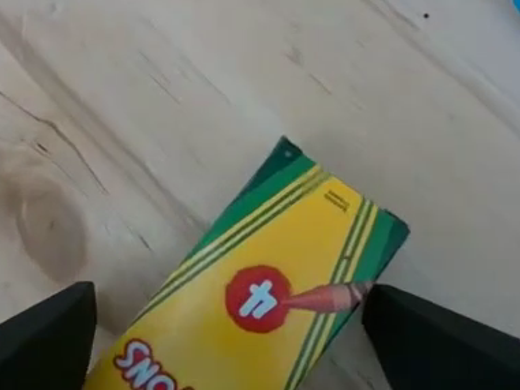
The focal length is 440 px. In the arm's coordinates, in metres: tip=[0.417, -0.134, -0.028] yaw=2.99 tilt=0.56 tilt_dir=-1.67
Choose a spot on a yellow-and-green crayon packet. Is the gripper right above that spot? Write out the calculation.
Yellow-and-green crayon packet: pixel (197, 377)
Going straight down, the gripper lands at: (236, 312)
Offset right in the image ≈ -0.010 m
Offset up in the image ≈ -0.015 m
Image right, in the arm's axes = (cos(yaw), sin(yaw)) = (cos(2.99), sin(2.99)) = (-0.989, 0.151)
Image up, in the arm's axes = (-sin(yaw), cos(yaw)) = (-0.151, -0.989)
Move = offset right × image right + offset up × image up = -0.010 × (-0.989, 0.151) + (-0.015) × (-0.151, -0.989) = (0.012, 0.013) m
New position = tip + move = (0.417, -0.134) + (0.012, 0.013) = (0.429, -0.121) m
Length of the move = √(0.012² + 0.013²) = 0.018 m
Lined up (within 0.02 m)? 0.018 < 0.02, so yes
